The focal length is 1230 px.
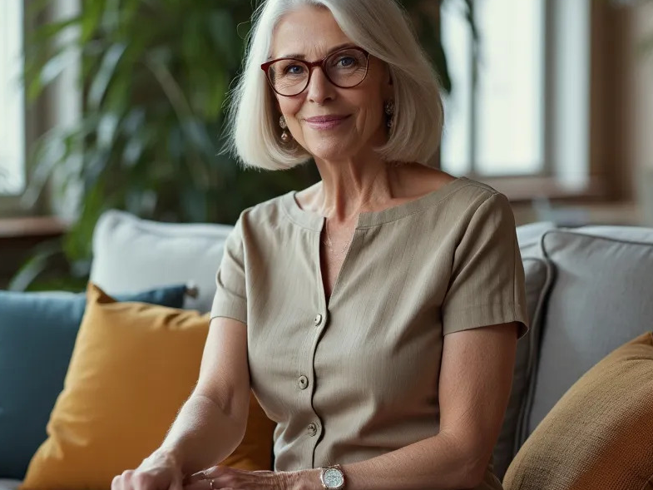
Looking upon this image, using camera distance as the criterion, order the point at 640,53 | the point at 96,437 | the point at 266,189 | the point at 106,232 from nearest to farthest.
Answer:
the point at 96,437 → the point at 106,232 → the point at 266,189 → the point at 640,53

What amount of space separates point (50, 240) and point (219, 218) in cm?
68

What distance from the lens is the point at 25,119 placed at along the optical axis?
167 inches

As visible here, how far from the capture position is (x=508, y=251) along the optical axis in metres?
1.72

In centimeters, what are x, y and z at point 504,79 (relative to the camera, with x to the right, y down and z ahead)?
(94, -88, 653)

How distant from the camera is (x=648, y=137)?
6715 mm

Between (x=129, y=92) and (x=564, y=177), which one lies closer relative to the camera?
(x=129, y=92)

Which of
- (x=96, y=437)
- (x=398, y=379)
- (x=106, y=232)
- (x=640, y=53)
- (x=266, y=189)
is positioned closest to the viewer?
(x=398, y=379)

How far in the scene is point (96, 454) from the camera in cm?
222

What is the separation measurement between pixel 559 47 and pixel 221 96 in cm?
365

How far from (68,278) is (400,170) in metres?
2.09

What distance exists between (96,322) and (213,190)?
1.29 m

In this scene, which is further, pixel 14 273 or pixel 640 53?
pixel 640 53

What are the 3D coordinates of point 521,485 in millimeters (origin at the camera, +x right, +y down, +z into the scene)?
(290, 357, 1814)

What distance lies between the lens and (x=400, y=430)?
171 centimetres

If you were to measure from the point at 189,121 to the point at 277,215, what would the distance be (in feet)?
5.50

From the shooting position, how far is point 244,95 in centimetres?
195

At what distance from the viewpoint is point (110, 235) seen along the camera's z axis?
2.77 m

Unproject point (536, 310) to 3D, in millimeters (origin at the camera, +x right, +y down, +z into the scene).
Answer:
(373, 116, 2172)

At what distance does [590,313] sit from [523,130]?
15.2ft

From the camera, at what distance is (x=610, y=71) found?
22.3 ft

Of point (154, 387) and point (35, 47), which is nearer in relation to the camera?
point (154, 387)

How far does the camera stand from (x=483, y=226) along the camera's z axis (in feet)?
5.65
